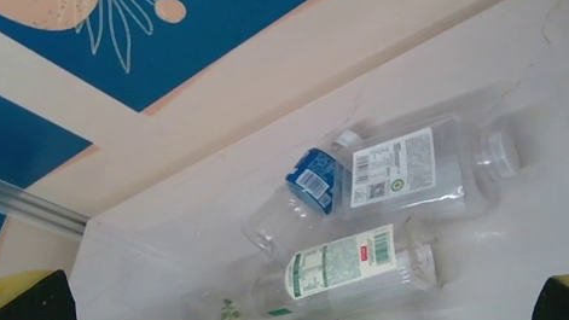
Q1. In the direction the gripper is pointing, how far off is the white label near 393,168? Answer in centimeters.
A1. 29.6 cm

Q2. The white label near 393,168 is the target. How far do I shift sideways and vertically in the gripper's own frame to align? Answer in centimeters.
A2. Right by 8.3 cm, down by 15.4 cm

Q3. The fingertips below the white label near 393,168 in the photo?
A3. Yes

